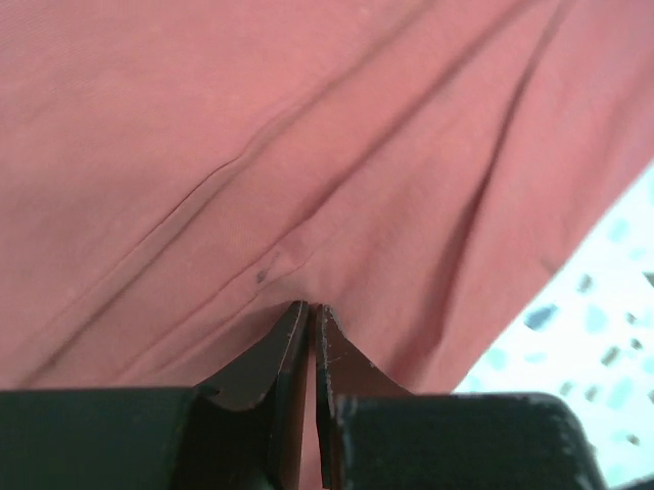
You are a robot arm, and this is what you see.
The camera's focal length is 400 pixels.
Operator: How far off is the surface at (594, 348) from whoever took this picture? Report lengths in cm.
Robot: 20.8 cm
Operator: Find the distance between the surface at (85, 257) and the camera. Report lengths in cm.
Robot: 12.7 cm
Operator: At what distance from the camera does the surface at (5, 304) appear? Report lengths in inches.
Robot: 4.9 in
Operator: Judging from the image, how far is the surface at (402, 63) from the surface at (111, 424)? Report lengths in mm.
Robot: 142 mm
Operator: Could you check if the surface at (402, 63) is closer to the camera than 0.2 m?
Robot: yes
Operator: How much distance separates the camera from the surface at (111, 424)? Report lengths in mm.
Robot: 32 mm
